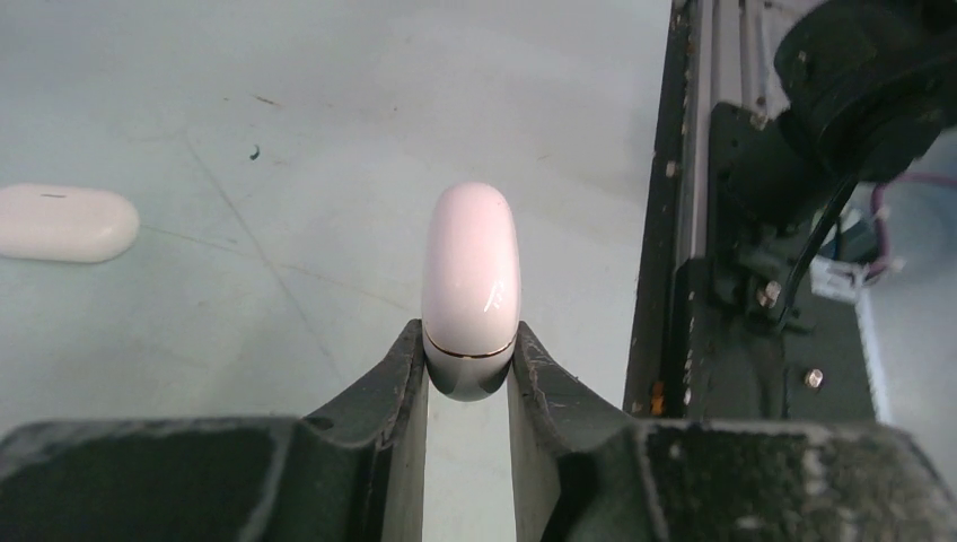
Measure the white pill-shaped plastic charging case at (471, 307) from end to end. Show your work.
Physical span ~ 5.3 cm
Edge pixels: (471, 183), (471, 400)
Apparent span = 400 - 183 = 217 px
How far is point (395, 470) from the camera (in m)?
0.072
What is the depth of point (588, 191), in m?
0.336
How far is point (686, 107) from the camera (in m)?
0.412
